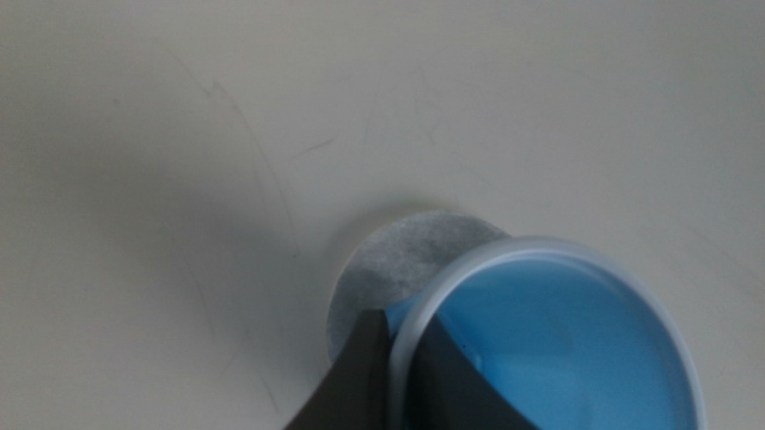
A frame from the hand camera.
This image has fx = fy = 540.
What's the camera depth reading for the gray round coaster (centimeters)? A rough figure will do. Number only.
20

